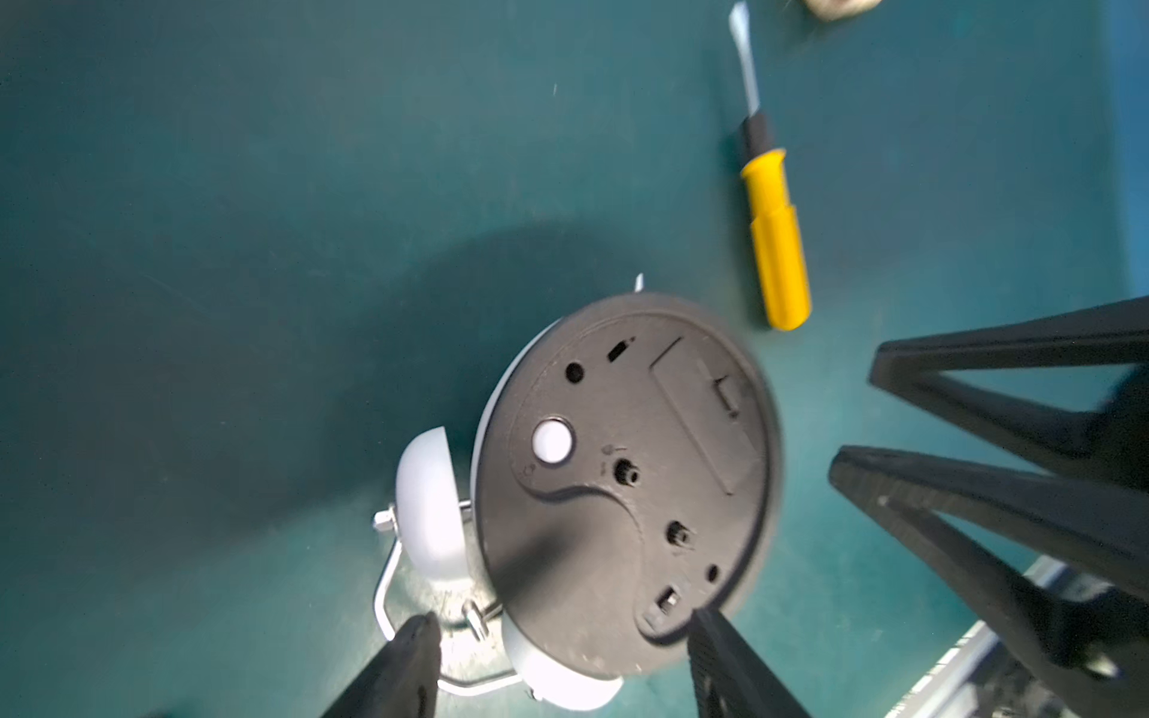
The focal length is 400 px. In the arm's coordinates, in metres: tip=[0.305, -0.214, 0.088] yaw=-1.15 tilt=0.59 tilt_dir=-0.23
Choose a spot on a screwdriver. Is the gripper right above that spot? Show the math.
Screwdriver: pixel (775, 233)
Spot straight below the gripper: (540, 573)
Gap right in the picture ≈ 0.135 m
Gap up in the picture ≈ 0.119 m
Picture right, in the arm's axes = (cos(yaw), sin(yaw)) = (cos(-1.15), sin(-1.15)) = (0.408, -0.913)
Picture up, in the arm's axes = (-sin(yaw), cos(yaw)) = (0.913, 0.408)
Move = gap right · picture right + gap up · picture up = 0.135 · (0.408, -0.913) + 0.119 · (0.913, 0.408) = (0.164, -0.075) m
Goal = tip + move = (0.305, -0.214) + (0.164, -0.075) = (0.469, -0.289) m
Length of the move = √(0.164² + (-0.075)²) = 0.180 m
Lined up (within 0.02 m)? 0.180 ≥ 0.02, so no
